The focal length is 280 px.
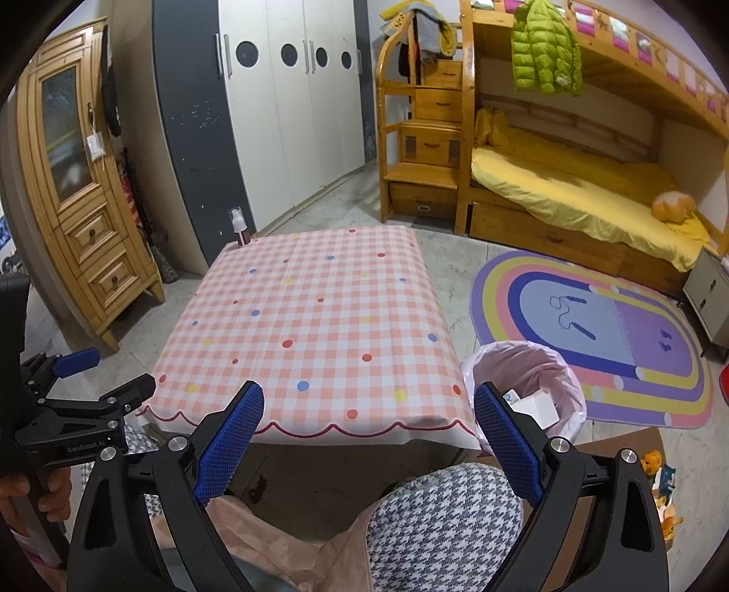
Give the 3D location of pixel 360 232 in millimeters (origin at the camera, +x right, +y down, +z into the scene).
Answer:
(-17, -173, 615)

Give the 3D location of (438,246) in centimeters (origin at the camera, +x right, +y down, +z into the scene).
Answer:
(35.3, -31.6, 136.0)

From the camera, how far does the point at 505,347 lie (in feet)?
1.766

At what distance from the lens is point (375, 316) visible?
0.413 m

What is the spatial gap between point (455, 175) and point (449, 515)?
5.287ft

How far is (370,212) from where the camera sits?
5.657ft

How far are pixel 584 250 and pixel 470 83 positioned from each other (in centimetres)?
101.3

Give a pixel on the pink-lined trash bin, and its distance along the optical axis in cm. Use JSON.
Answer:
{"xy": [525, 388], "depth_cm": 56.5}

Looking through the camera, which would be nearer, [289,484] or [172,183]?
[289,484]

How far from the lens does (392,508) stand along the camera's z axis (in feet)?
0.699

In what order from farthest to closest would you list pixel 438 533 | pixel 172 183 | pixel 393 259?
pixel 172 183 → pixel 393 259 → pixel 438 533

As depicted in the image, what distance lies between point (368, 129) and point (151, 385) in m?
2.826

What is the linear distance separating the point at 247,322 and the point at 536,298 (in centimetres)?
109.4

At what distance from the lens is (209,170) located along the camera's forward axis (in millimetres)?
1040

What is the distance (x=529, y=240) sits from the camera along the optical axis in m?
1.259

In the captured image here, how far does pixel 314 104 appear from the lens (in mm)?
1538

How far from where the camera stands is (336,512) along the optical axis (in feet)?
1.760

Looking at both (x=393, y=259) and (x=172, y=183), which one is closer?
(x=393, y=259)
